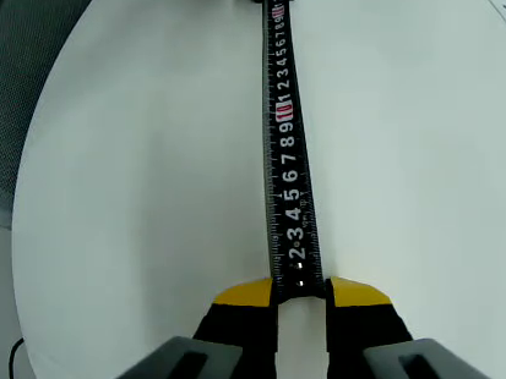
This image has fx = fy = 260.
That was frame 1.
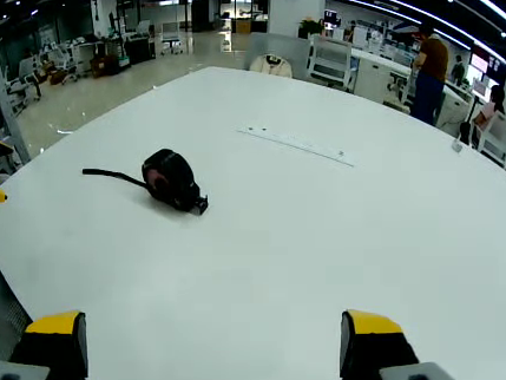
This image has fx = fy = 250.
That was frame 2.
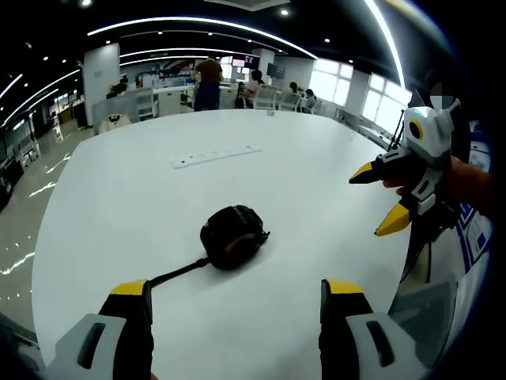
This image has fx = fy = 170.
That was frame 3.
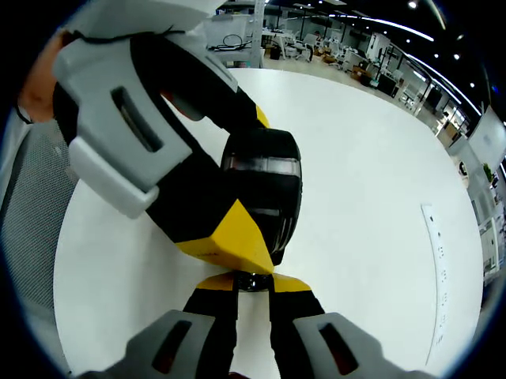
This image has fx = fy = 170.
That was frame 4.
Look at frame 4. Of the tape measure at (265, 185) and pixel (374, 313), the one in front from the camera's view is the tape measure at (265, 185).
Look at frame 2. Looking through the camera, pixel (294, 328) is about 25.7 centimetres away.
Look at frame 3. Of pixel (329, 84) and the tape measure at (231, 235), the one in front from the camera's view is the tape measure at (231, 235).
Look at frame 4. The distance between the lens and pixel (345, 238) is 14.4 centimetres.
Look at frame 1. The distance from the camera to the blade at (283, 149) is 13.5 centimetres.
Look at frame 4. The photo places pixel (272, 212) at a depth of 7.6 centimetres.
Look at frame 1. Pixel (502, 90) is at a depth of 12.6 centimetres.
